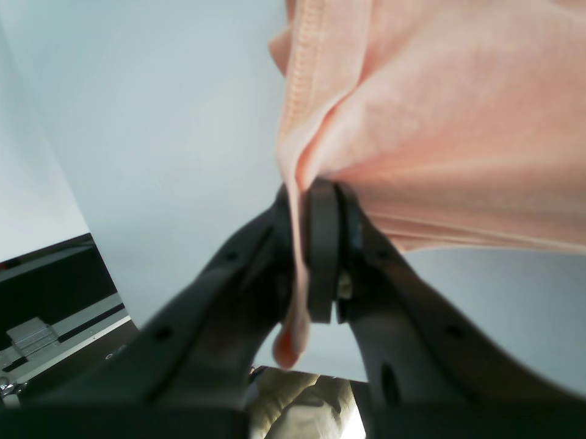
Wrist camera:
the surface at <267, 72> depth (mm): 185
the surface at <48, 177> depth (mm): 483
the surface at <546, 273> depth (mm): 127
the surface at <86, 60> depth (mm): 284
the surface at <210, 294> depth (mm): 73
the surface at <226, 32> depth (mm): 194
